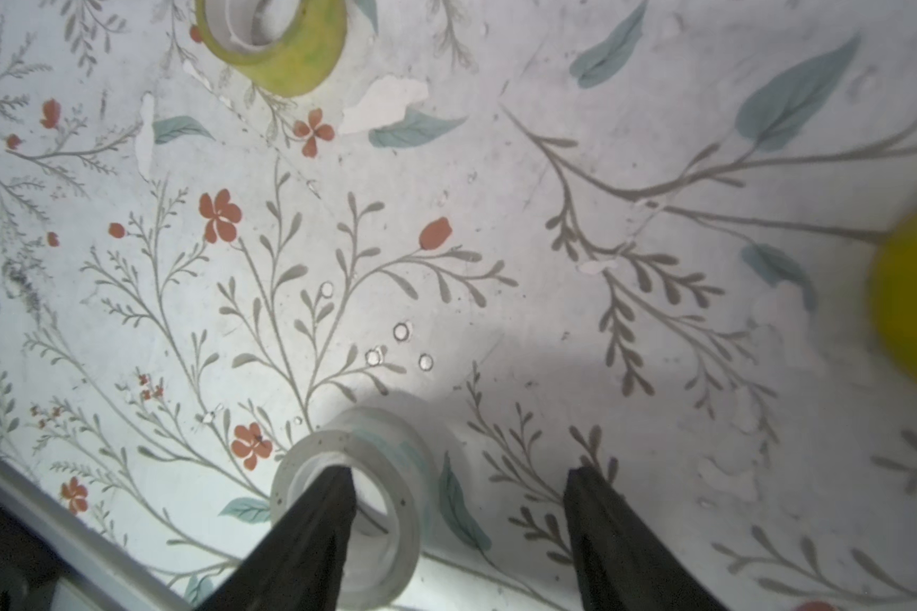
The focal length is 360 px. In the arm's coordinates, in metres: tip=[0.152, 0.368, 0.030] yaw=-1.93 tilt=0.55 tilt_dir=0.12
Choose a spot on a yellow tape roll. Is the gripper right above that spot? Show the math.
Yellow tape roll: pixel (291, 64)
Where the gripper would land: (473, 464)
Gap right in the picture: about -0.055 m
Gap up in the picture: about 0.115 m
Picture right, in the arm's axes = (cos(yaw), sin(yaw)) = (cos(-1.93), sin(-1.93)) = (-0.352, -0.936)
Picture up, in the arm's axes = (-sin(yaw), cos(yaw)) = (0.936, -0.352)
Move = gap right * picture right + gap up * picture up = -0.055 * (-0.352, -0.936) + 0.115 * (0.936, -0.352) = (0.127, 0.011) m
Goal = tip + move = (0.152, 0.368) + (0.127, 0.011) = (0.279, 0.379) m
Distance to move = sqrt(0.127^2 + 0.011^2) = 0.127 m
Lined up (within 0.02 m)? 0.127 >= 0.02, so no
